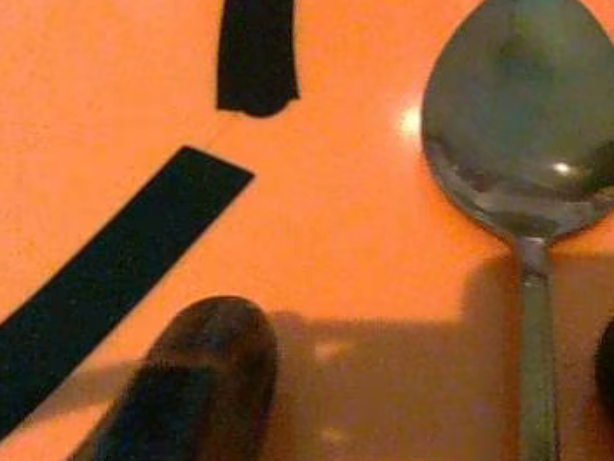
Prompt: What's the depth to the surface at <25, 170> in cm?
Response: 13.3 centimeters

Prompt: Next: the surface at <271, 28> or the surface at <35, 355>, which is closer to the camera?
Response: the surface at <35, 355>

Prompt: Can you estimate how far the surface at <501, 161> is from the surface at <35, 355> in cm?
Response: 7.8 centimeters

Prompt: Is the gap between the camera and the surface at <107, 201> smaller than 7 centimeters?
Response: nope

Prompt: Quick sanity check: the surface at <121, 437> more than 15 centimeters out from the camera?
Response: nope

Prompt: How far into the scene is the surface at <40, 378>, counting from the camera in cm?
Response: 10.9 centimeters

